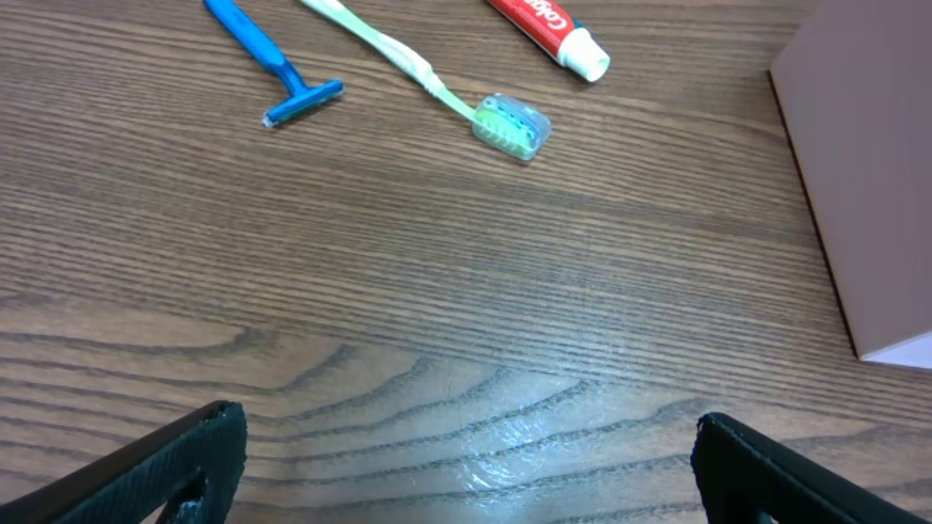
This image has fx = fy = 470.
Suppose the blue razor at 306,96 is to be moved into the toothbrush at 510,124's column of the photo. Is the needed shift toward the right?

Yes

Viewing this image upside down (turned, not mirrored), which side of the blue razor at 306,96 is the toothpaste tube at 584,60 on, left or right?

Left

